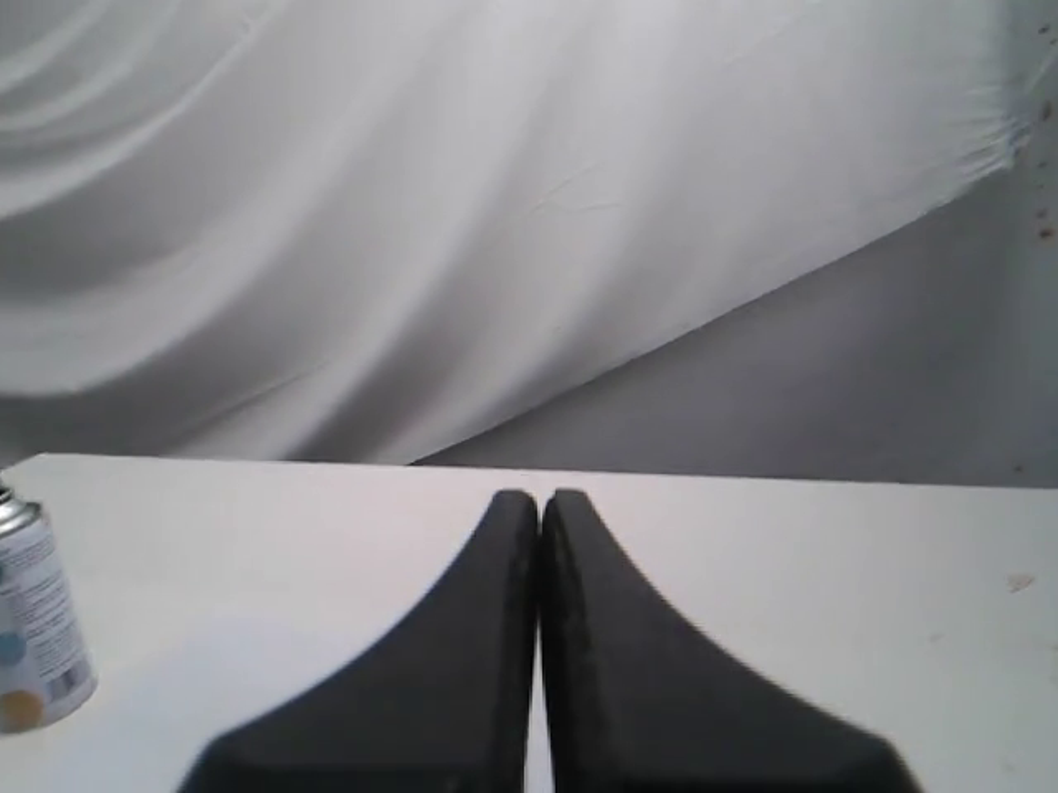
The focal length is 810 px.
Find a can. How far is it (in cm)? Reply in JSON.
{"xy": [33, 620], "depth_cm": 50.7}
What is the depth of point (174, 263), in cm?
117.5
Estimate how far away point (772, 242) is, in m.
0.88
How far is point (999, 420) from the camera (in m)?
0.83
